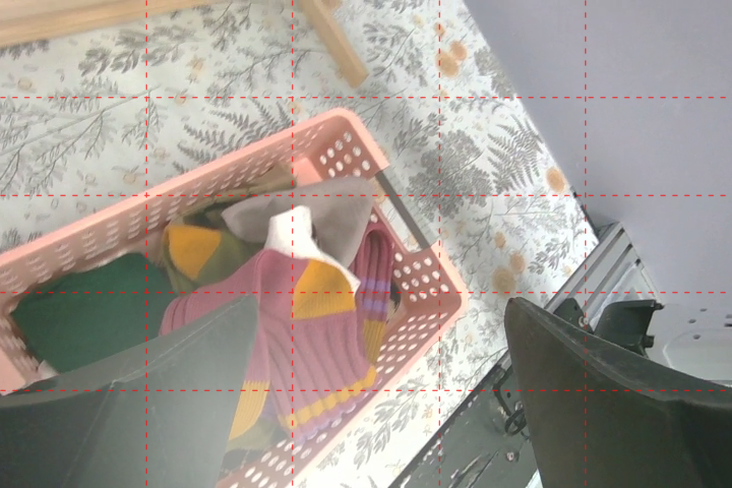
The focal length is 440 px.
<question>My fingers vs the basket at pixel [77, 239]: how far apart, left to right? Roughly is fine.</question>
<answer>left 185 millimeters</answer>
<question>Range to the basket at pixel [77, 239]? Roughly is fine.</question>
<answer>approx. 260 millimeters</answer>
